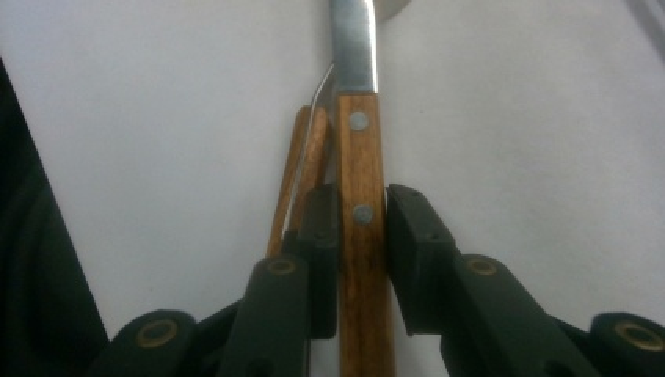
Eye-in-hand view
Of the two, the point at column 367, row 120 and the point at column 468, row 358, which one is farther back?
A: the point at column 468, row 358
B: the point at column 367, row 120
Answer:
B
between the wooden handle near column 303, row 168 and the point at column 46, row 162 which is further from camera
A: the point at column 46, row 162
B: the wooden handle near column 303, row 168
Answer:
A
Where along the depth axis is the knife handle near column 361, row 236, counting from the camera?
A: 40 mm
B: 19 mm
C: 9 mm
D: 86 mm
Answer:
D
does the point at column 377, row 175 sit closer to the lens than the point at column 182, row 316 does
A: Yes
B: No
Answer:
B
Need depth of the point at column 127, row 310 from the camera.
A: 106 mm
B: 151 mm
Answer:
A
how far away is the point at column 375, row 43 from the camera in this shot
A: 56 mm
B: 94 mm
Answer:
B
